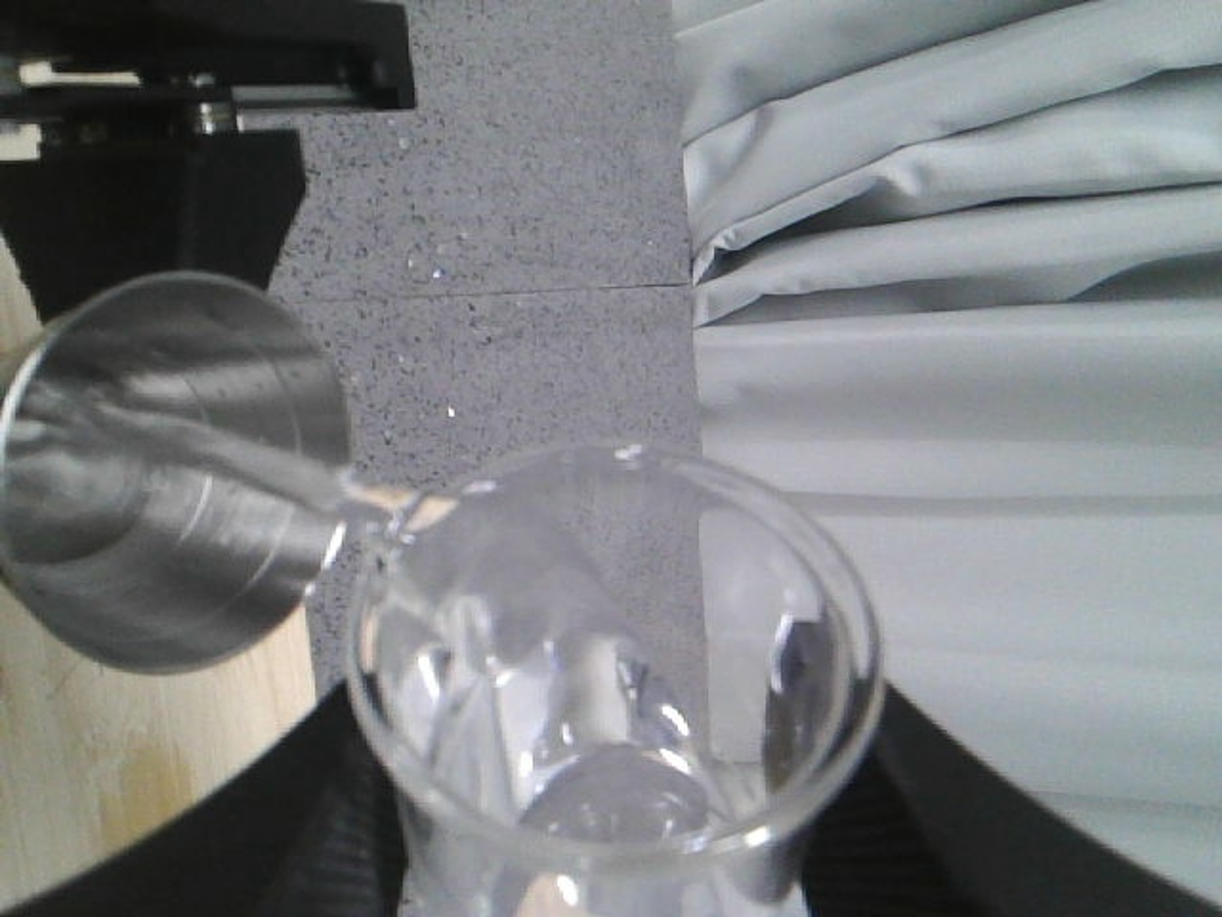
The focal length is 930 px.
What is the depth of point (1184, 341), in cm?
44.7
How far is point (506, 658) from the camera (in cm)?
11.4
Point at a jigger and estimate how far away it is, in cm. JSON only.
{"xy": [172, 478], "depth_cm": 12.8}
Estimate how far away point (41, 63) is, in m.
0.129
